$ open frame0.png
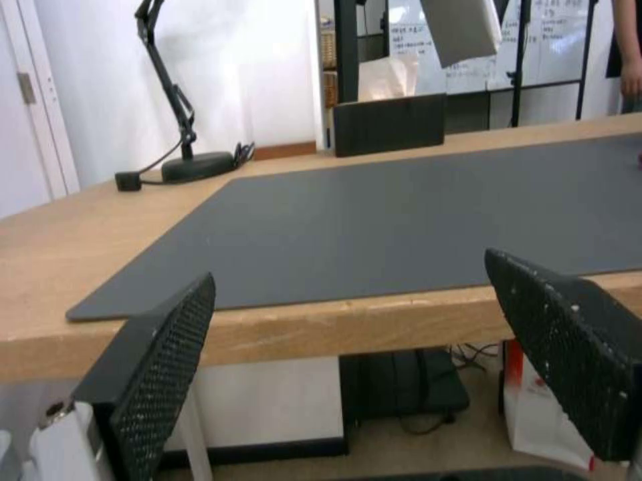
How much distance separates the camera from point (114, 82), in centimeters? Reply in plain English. Somewhere near 83.6 cm.
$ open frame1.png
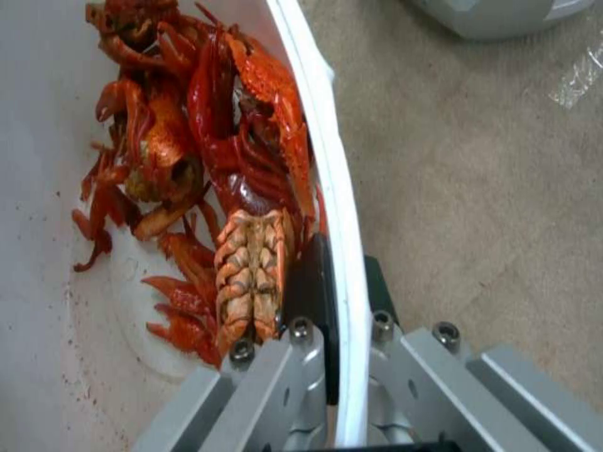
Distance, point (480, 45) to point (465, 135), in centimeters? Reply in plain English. ~14.5 cm
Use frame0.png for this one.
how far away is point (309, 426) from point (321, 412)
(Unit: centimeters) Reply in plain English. That's roughly 5.7 cm.
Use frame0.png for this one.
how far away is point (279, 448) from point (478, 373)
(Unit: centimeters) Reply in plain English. I get 76.3 cm.
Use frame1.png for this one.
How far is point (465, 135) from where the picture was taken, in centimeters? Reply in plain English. 66.4 cm, roughly.
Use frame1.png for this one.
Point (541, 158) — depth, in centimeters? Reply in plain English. I'd estimate 62.0 cm.
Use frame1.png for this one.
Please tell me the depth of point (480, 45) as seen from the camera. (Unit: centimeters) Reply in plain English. About 65.2 cm.
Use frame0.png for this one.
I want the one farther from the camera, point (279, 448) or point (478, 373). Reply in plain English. The more distant is point (478, 373).
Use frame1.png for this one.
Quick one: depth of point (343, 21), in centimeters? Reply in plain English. It's 74.3 cm away.
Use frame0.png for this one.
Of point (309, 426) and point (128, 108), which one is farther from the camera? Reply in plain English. That would be point (309, 426).
